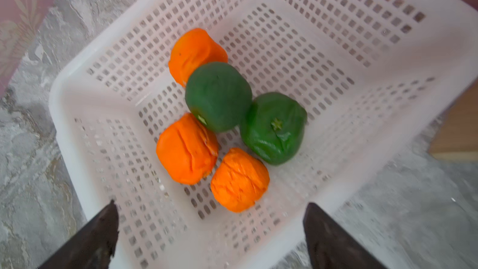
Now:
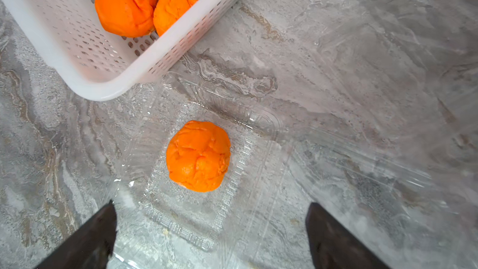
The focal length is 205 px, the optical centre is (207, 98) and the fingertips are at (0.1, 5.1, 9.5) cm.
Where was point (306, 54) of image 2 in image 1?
[378, 229]
